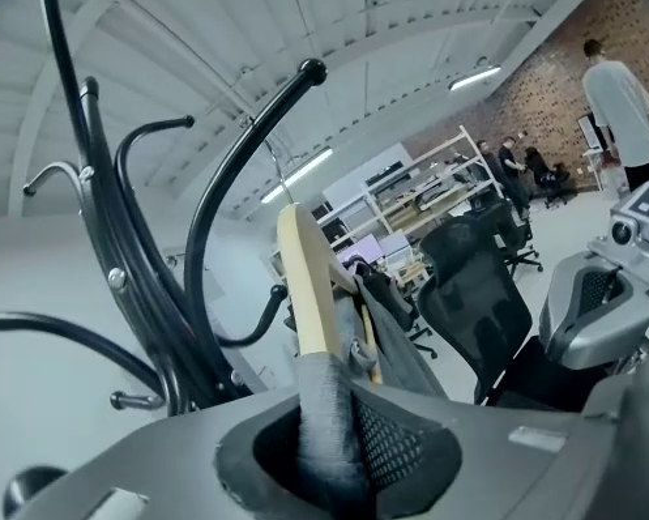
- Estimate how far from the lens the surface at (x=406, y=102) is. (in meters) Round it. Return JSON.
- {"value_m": 2.6}
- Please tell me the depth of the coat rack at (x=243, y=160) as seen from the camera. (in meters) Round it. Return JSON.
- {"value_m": 0.1}
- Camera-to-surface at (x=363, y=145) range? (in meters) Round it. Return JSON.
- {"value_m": 3.2}
